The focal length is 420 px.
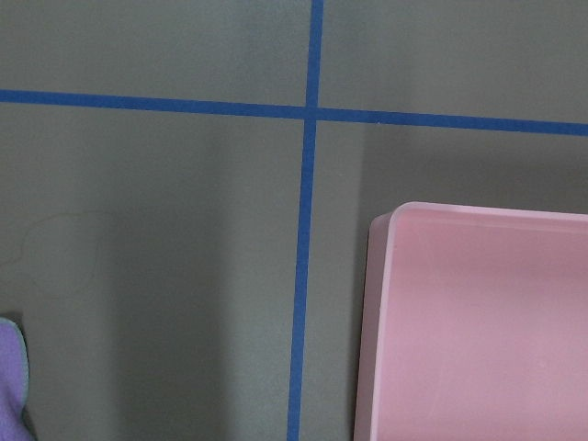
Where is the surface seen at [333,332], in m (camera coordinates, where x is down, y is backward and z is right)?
(0.094, -0.354, 0.032)

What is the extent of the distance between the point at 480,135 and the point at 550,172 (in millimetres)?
67

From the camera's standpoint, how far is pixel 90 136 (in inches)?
13.59

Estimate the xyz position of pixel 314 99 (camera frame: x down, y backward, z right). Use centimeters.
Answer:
(-9.8, -34.9, 1.6)

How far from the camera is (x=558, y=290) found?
355 mm

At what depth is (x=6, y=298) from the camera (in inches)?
13.68

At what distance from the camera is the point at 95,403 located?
0.352 meters

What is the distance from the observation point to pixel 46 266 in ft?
1.139

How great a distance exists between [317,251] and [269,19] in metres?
0.193

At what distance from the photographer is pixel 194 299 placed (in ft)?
1.151

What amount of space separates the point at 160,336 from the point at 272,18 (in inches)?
10.89

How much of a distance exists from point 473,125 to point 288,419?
290 millimetres

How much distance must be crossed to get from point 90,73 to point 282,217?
0.637 feet

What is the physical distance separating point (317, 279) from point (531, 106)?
230 millimetres

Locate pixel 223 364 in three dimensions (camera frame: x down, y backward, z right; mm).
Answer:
(121, -353, -59)

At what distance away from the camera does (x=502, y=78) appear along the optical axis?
35.2cm

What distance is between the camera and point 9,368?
341mm

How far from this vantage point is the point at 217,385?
35.3 cm
